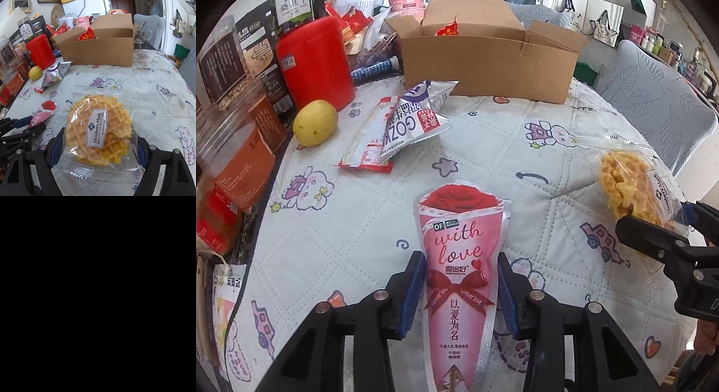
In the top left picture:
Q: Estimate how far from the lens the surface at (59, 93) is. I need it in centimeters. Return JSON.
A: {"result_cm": 21.6}
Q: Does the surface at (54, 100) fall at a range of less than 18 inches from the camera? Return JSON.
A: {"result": true}
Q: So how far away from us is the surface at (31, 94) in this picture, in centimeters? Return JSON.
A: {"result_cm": 24.6}
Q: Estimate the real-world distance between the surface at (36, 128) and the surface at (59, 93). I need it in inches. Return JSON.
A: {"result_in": 4.1}
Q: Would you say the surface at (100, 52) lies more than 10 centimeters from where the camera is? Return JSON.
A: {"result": true}
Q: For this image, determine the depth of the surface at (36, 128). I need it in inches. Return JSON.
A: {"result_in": 5.4}
